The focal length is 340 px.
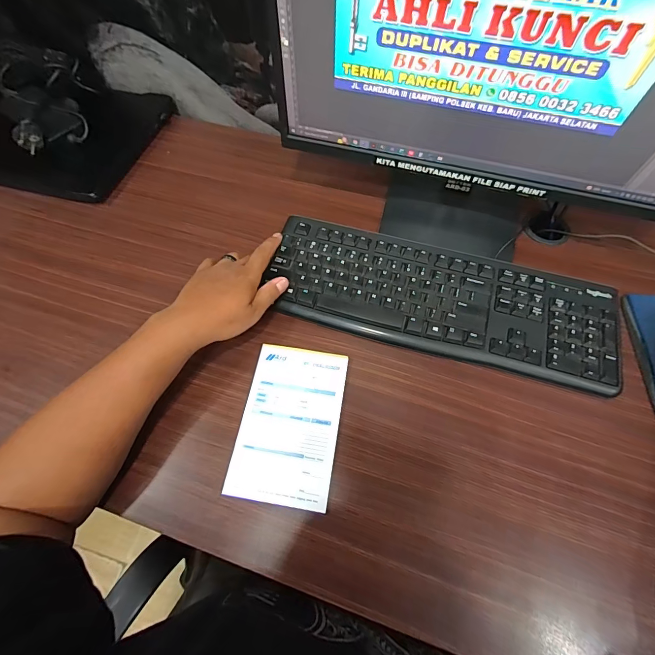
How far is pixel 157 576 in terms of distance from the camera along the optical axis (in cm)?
47.5

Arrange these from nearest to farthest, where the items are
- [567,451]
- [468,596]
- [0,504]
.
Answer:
1. [0,504]
2. [468,596]
3. [567,451]

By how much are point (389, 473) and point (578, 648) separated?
205 mm

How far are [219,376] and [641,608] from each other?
1.530 ft

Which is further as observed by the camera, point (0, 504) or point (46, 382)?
point (46, 382)

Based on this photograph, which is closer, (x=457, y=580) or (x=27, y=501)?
(x=27, y=501)

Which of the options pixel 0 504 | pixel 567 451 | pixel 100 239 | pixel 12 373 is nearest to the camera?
pixel 0 504

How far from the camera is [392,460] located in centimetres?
36.4

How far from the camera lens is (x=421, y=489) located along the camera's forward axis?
35.1 centimetres

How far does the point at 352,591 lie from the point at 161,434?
251mm

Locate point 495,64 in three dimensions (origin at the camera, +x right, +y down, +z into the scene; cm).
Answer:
(16.4, -25.7, 33.5)

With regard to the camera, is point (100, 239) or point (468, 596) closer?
point (468, 596)

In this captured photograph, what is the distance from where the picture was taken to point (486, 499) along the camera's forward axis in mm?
347

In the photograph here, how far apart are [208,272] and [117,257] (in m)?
0.191

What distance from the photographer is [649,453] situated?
0.365 meters

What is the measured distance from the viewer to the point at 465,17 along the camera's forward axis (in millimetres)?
312

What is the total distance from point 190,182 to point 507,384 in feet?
1.778

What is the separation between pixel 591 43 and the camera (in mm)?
302

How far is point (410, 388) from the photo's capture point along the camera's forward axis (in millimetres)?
399

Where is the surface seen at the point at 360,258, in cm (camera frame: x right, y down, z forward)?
(4.4, -9.3, 45.9)

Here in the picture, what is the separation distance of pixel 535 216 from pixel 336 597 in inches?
21.44

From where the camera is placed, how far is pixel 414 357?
415 millimetres

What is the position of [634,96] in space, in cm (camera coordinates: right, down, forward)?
(29.0, -21.9, 32.5)
